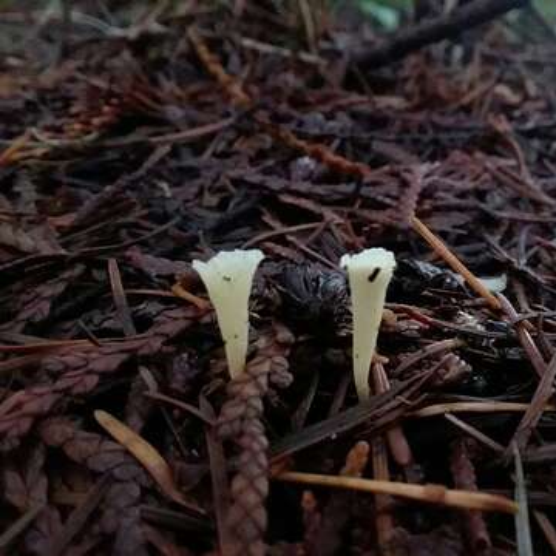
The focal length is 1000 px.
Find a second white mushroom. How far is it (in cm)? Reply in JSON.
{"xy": [232, 298], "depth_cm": 9.5}
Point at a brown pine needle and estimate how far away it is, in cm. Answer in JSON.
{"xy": [406, 490], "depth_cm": 9.1}
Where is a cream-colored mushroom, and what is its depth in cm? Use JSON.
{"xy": [366, 308], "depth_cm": 9.6}
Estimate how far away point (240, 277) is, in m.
0.094
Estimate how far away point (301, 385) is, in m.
0.102
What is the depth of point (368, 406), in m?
0.098
